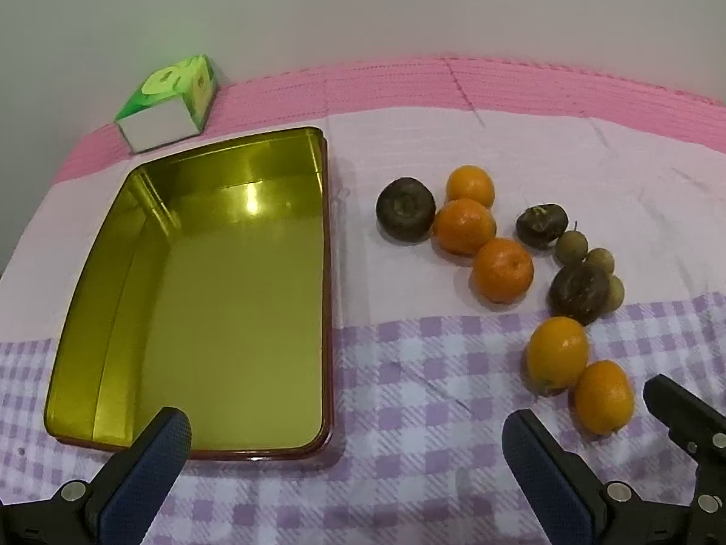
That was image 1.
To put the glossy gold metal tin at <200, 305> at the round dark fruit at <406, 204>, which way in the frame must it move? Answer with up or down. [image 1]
up
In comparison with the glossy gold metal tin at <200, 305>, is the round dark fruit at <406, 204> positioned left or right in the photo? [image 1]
right
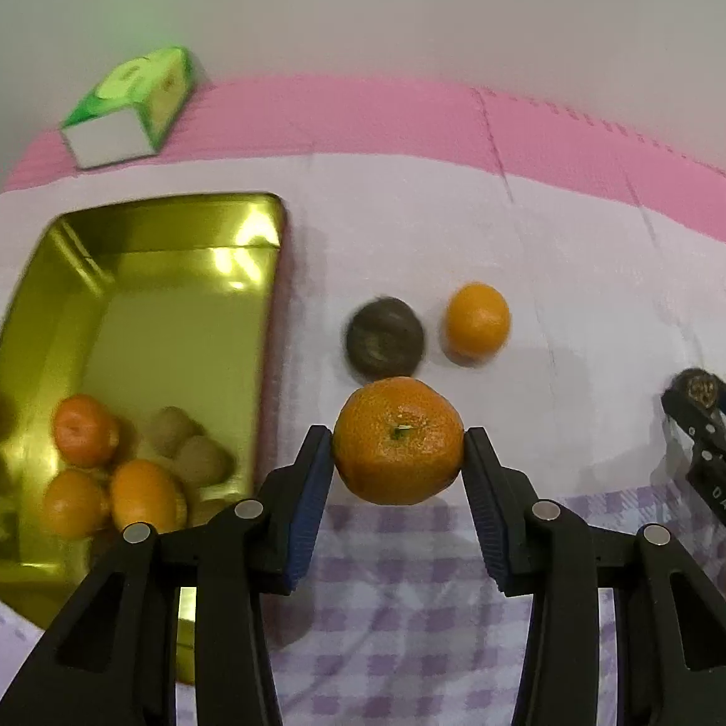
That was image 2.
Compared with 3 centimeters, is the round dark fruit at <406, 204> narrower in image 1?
no
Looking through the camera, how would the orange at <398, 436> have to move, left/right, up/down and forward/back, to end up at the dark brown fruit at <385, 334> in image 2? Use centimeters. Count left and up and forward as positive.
0.6, 2.8, 7.9
